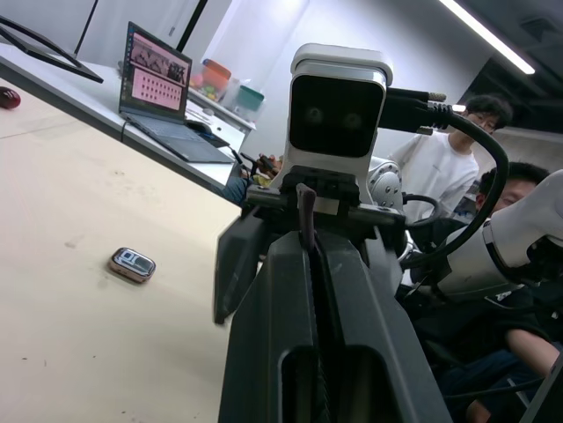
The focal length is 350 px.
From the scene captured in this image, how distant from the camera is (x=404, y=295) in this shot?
13.34 inches

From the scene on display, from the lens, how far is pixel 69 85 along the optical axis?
2.871 feet

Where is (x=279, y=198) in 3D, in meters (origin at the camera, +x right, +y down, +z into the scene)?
(-0.001, -0.007, 0.170)

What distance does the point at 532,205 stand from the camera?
25.0cm

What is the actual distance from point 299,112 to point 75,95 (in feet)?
2.889

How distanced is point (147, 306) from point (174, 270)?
7.1 cm

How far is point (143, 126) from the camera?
34.44 inches

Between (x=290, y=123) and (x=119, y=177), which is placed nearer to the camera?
(x=290, y=123)

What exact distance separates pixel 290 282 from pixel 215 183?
81.4 centimetres

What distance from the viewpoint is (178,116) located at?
1049 mm

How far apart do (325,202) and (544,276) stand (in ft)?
0.647

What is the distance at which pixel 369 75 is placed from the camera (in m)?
0.147

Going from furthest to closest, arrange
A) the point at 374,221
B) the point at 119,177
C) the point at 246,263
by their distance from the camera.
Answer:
the point at 119,177, the point at 374,221, the point at 246,263

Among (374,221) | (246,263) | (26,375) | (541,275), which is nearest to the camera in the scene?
(246,263)

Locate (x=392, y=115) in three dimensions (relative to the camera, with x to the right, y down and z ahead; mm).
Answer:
(53, -46, 165)

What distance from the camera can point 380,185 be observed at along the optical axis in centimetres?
27.0

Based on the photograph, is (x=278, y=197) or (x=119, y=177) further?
(x=119, y=177)

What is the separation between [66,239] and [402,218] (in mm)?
298

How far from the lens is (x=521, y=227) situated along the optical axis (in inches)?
10.00

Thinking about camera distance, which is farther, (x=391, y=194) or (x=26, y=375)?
(x=391, y=194)

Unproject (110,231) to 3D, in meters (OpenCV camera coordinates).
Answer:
(-0.182, 0.020, 0.367)

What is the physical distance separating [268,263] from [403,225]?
10.7cm

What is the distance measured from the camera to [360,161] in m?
0.177
